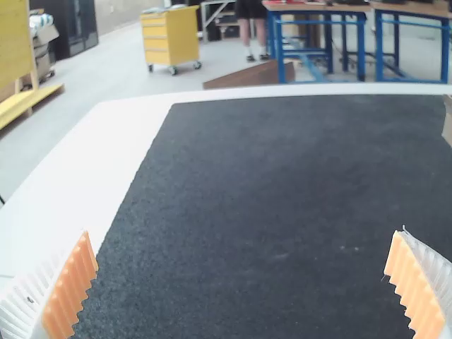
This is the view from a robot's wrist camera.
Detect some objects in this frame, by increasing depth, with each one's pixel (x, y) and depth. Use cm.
black mat: [269, 218], 48.5 cm
cardboard box: [264, 73], 341.4 cm
yellow tool cabinet: [170, 39], 508.4 cm
cardboard box: [46, 34], 606.8 cm
black cabinet: [75, 20], 727.5 cm

